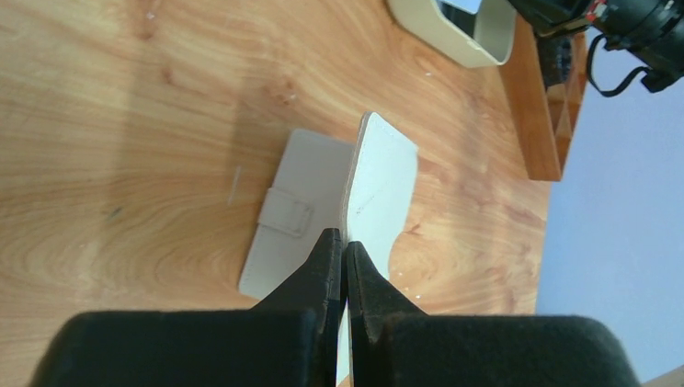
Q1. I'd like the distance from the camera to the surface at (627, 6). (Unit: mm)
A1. About 312 mm from the camera.

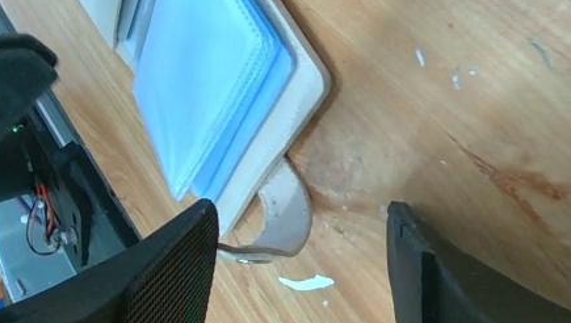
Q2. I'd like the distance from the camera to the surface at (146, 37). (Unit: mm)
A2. About 227 mm from the camera.

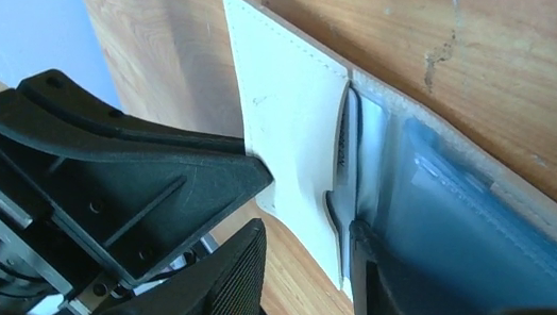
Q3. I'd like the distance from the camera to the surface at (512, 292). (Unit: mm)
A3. About 93 mm from the camera.

